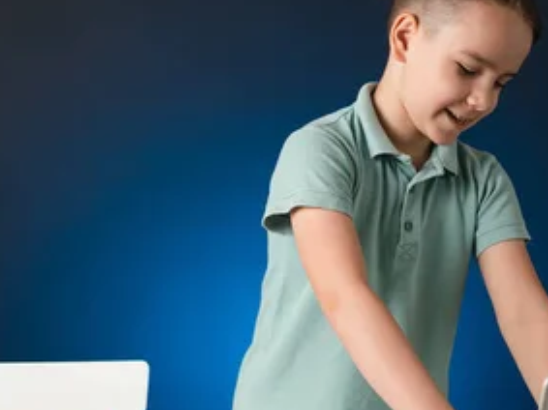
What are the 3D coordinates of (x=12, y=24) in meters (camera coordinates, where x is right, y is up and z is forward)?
(-0.46, 0.32, 2.44)

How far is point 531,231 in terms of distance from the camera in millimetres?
2452

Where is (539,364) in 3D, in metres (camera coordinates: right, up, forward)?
(0.31, -0.19, 1.62)

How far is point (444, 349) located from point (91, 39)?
1.00m

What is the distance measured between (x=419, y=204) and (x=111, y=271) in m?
0.88

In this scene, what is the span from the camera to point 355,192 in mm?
1660

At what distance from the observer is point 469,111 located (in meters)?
1.56

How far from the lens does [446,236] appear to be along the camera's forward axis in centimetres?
172

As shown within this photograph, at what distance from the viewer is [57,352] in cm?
244

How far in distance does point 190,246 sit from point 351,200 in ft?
2.79

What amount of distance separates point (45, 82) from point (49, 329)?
1.43ft

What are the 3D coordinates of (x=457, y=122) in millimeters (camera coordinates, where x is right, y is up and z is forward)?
(209, 94, 1589)

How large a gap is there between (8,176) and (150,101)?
0.28 m

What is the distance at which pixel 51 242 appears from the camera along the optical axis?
2435mm

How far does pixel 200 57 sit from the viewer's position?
2.46 metres

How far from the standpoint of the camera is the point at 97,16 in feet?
8.02

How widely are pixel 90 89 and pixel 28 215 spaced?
9.7 inches

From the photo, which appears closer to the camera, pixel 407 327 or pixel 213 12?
pixel 407 327

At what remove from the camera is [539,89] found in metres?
2.47

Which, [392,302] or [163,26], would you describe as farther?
[163,26]

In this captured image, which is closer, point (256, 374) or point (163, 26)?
point (256, 374)
